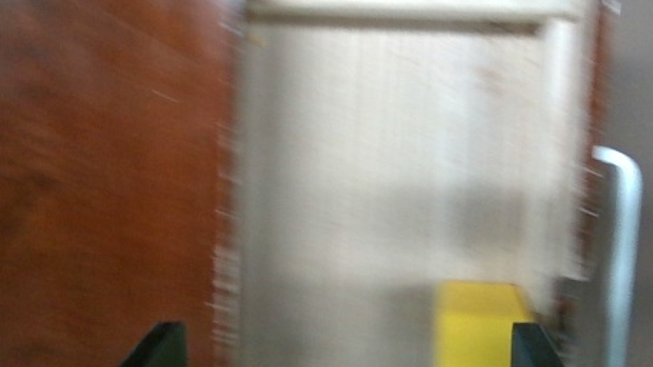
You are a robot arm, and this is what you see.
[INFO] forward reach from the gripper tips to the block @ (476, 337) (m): 0.130
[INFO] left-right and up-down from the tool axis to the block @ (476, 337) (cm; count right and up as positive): (6.2, -5.9)
